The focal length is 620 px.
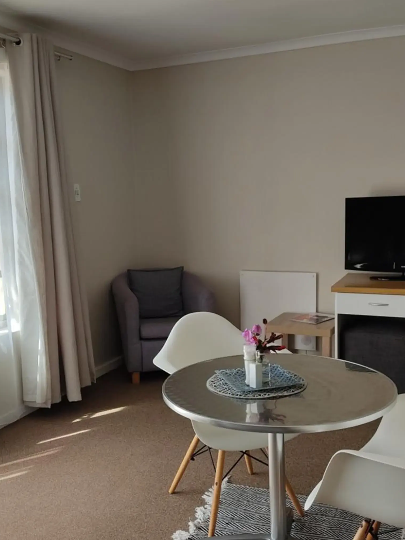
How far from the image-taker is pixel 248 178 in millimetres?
4962

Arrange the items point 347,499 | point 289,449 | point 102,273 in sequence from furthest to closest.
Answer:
point 102,273 > point 289,449 > point 347,499

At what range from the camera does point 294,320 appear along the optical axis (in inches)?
177

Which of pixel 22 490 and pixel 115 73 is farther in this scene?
pixel 115 73

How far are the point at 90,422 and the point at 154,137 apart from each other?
252cm

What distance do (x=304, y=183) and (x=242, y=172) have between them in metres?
0.51

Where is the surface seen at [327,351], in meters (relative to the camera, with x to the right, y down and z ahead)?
(0.84, 0.55, 4.22)

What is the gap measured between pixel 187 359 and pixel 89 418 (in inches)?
52.7

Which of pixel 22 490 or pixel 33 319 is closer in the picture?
pixel 22 490

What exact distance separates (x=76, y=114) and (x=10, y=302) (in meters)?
1.53

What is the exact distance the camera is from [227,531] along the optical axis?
2575 millimetres

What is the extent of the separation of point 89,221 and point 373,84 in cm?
228

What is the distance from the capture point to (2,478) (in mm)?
3110

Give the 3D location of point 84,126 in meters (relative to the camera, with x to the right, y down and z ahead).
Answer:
(-0.88, -1.07, 4.61)

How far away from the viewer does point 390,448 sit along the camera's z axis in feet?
7.28

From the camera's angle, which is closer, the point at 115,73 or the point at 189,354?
the point at 189,354

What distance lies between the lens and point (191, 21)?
4022 millimetres

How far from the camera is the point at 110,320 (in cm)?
498

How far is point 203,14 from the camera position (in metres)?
3.86

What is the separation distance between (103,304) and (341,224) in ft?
6.32

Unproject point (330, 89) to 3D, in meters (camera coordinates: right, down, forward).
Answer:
(0.94, -1.32, 4.62)

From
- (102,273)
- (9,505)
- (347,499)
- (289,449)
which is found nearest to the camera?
(347,499)

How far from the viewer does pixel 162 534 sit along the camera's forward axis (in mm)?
2553
